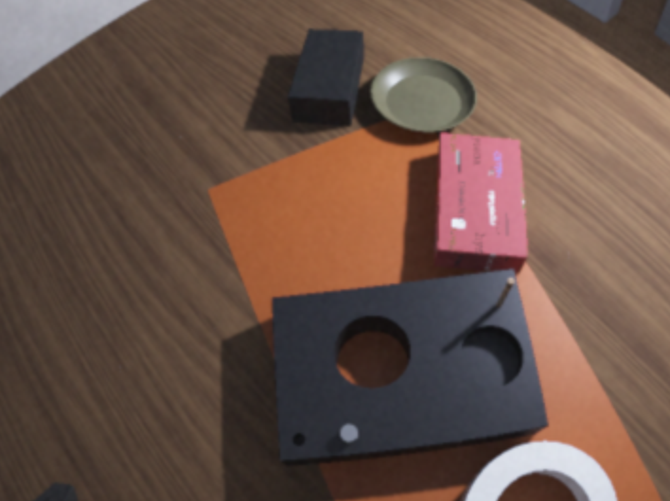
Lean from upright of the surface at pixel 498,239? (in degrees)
90 deg
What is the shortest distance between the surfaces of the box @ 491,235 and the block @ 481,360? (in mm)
13 millimeters
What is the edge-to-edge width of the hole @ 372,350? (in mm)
54 millimeters
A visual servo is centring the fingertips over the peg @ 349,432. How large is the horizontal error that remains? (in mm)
59 millimeters
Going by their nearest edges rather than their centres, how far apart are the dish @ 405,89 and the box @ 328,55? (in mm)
16 millimeters
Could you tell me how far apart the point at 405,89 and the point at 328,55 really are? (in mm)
86 millimeters
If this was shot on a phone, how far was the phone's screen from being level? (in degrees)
29 deg
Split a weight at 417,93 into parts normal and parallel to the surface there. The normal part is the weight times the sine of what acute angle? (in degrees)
90 deg
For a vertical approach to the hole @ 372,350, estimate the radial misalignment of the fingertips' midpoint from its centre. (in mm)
121 millimeters
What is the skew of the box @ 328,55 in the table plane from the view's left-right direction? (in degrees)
80 deg
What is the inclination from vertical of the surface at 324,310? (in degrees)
90 deg
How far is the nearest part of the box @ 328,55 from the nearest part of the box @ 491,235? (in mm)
88 millimeters
